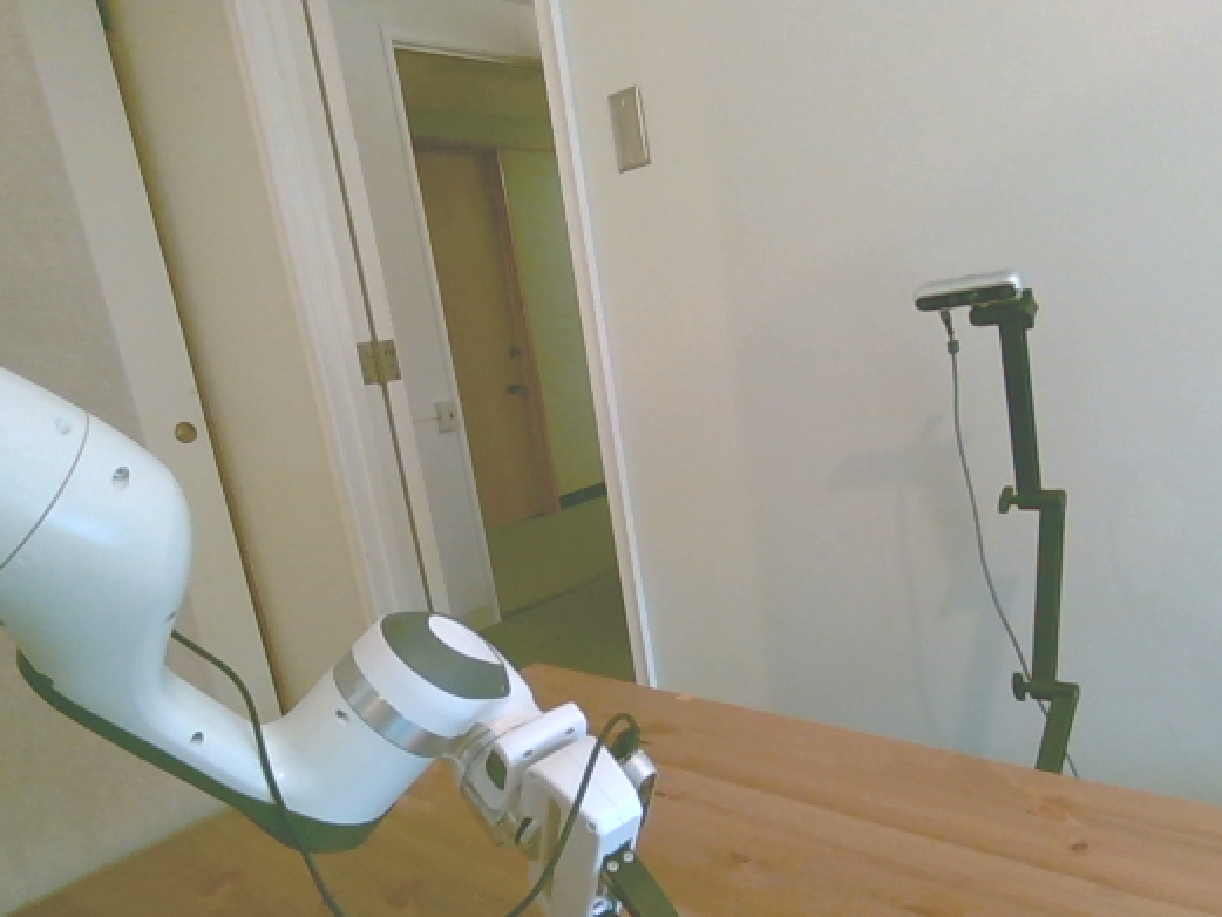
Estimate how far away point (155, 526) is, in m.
0.47
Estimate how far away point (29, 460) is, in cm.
42.0
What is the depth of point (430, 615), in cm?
63.4
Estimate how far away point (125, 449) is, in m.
0.47
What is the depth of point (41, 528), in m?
0.42
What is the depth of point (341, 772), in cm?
60.0
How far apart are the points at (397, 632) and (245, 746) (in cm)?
11.5
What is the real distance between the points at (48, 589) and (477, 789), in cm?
30.2
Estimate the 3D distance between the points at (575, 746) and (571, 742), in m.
0.007
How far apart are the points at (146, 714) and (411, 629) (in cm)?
15.9
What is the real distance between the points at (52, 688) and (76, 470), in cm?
13.1
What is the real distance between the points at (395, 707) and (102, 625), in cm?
18.0
